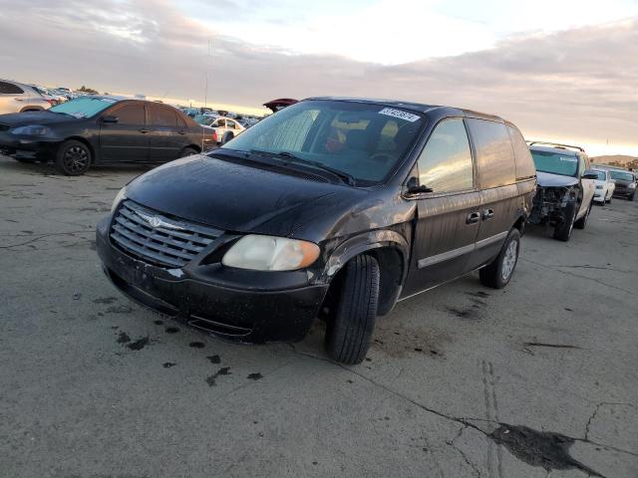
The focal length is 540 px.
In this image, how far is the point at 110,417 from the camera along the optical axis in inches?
103

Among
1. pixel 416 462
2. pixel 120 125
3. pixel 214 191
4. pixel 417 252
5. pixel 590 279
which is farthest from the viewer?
pixel 120 125

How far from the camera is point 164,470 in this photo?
2295mm

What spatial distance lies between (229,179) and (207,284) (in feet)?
2.66

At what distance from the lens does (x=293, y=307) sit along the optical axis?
2.91m

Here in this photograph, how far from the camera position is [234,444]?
2.53 meters

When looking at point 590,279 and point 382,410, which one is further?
point 590,279

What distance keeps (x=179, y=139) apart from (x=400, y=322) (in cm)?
857

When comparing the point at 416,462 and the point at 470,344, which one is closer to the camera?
the point at 416,462

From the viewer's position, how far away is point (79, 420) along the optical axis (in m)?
2.54

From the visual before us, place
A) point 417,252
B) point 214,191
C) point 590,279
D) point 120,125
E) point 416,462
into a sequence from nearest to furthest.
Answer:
point 416,462, point 214,191, point 417,252, point 590,279, point 120,125

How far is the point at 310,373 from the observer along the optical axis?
10.8 feet

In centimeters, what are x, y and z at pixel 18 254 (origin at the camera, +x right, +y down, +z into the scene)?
(-270, 14, 482)

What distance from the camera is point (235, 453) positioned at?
2.47 metres

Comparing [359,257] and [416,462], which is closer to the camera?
[416,462]

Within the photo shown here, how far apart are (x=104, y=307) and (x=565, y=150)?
10598 mm

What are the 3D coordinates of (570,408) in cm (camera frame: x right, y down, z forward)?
(155, 105, 331)

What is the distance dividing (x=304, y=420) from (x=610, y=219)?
15795mm

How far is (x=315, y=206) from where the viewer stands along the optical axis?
307 cm

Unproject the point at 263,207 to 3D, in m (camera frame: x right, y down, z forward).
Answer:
(-0.31, -0.18, 3.02)

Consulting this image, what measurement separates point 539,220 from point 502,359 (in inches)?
260

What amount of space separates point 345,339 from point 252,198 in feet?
3.37

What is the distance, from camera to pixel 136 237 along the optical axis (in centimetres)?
317
